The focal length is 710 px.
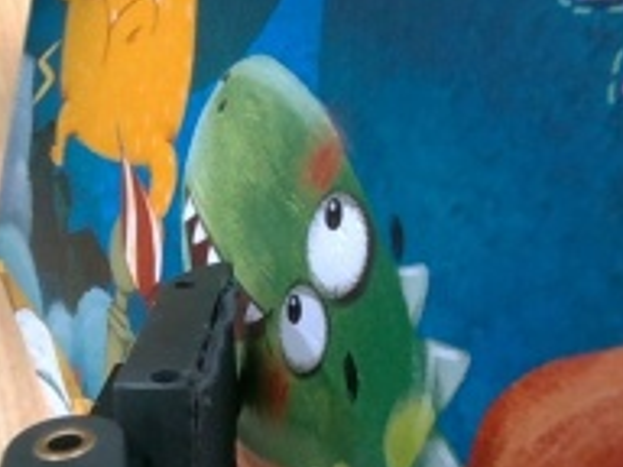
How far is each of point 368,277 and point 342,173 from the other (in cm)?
1.3

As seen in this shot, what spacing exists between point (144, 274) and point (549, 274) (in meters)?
0.101

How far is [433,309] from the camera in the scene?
0.073m

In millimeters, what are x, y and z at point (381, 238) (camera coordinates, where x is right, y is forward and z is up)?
(8, 78, -1)

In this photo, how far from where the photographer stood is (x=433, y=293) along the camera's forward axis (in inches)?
2.87

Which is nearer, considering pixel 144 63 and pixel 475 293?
pixel 475 293

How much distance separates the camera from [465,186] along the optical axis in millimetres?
68

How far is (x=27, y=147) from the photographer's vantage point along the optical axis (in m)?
0.207

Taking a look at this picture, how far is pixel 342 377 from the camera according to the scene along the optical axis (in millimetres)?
82

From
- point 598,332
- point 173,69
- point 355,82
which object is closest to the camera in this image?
point 598,332

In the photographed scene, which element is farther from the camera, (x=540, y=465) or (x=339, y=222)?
(x=339, y=222)

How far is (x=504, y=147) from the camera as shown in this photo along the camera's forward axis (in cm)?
6.5

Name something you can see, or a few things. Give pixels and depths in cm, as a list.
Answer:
- cover [595, 173]: 5.8 cm

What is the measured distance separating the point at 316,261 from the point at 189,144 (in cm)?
4.3

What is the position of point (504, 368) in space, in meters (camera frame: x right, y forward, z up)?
(0.018, 0.065, -0.013)

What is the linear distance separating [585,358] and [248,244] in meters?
0.053

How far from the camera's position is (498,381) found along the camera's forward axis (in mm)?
65

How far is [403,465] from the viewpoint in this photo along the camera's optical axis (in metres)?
0.085
